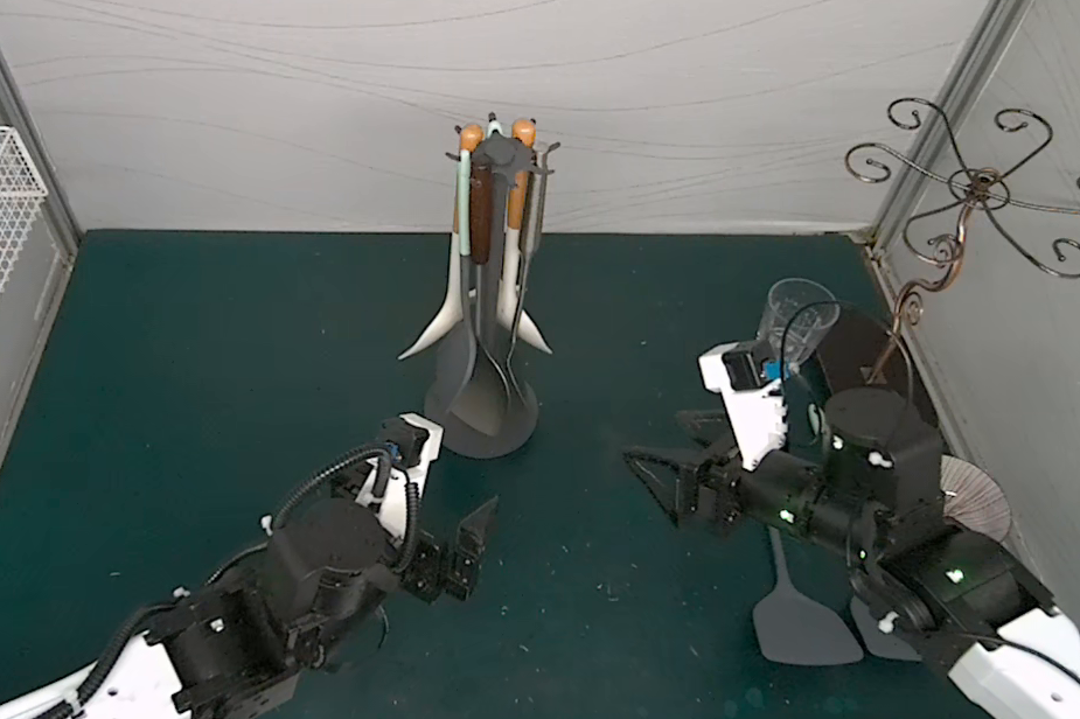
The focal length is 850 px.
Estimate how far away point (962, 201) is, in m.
0.839
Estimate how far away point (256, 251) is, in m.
1.234
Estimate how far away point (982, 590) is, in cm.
52.2
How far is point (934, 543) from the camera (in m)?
0.561
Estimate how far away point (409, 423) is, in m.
0.642
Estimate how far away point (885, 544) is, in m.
0.560
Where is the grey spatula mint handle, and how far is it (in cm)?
(793, 629), 85.2 cm
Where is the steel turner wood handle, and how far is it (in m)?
(490, 158), 0.737 m
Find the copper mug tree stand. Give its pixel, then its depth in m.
(948, 218), 0.863 m
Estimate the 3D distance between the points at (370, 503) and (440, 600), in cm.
11.3
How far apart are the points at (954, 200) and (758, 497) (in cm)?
41.3
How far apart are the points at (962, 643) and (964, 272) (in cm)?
50.3
